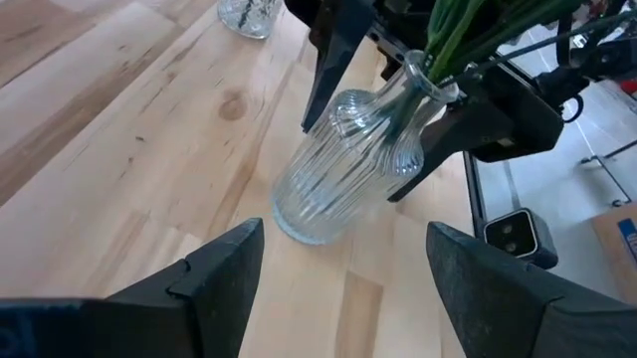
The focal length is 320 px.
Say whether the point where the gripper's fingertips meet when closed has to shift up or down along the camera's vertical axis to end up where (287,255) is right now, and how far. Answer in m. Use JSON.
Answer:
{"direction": "down", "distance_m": 0.029}

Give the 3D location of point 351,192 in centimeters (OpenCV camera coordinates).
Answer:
(1.8, 0.6, 18.4)

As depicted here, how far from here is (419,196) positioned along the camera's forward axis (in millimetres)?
313

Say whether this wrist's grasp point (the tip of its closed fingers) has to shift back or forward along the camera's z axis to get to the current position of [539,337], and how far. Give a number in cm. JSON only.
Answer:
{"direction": "back", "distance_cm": 4.9}

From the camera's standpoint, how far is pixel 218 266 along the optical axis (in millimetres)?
70

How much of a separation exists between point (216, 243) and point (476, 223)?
30.5cm

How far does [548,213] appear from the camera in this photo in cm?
194.4

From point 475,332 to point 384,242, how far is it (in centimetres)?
17.9

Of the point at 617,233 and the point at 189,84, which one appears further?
the point at 617,233

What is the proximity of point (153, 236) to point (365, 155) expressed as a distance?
12.3cm

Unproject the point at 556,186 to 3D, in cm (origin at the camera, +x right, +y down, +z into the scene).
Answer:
(161.5, 3.5, 218.3)

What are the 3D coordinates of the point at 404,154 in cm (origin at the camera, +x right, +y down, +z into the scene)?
(4.5, -1.4, 17.5)

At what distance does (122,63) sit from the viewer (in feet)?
0.739

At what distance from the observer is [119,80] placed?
0.216 meters

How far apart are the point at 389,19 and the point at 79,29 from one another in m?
0.211

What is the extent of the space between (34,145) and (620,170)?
3.672m

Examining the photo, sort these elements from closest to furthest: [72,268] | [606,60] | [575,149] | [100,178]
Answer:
[72,268]
[100,178]
[606,60]
[575,149]

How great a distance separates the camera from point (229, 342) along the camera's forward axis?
0.254 ft

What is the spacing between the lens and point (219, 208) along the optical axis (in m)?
0.204

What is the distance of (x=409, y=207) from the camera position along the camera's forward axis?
0.296 meters

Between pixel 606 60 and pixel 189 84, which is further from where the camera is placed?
pixel 606 60

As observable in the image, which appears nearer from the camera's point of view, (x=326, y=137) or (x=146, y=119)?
(x=326, y=137)

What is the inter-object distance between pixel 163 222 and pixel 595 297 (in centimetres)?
18.6

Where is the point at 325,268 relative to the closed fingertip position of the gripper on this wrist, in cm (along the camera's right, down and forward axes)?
(-0.7, 4.0, 10.9)

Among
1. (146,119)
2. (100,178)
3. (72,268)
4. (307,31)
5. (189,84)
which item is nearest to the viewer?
(72,268)

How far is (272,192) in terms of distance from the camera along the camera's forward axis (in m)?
0.229

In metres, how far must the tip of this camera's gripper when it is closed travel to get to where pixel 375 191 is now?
0.078
